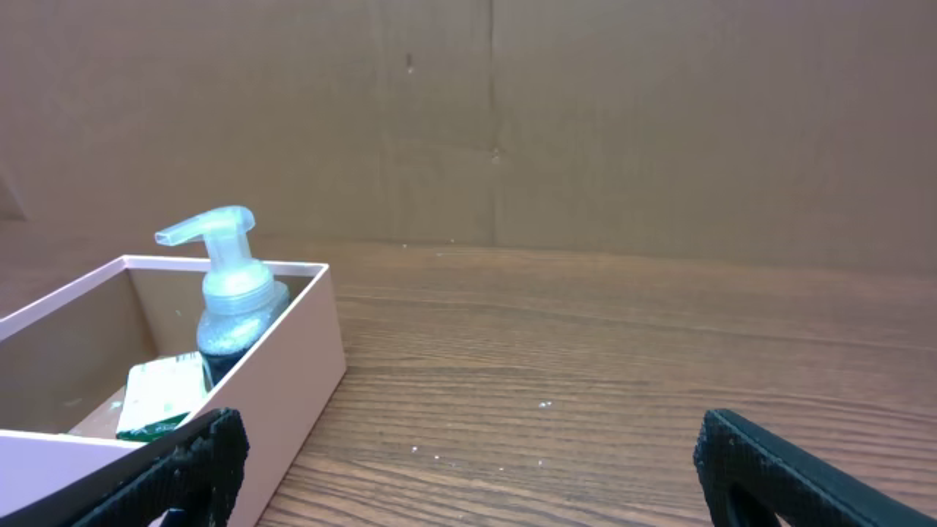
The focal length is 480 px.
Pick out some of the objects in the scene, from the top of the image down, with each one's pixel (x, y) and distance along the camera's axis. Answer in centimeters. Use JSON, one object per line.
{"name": "pink box", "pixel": [68, 356], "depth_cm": 35.2}
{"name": "white green soap package", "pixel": [158, 394], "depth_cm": 35.2}

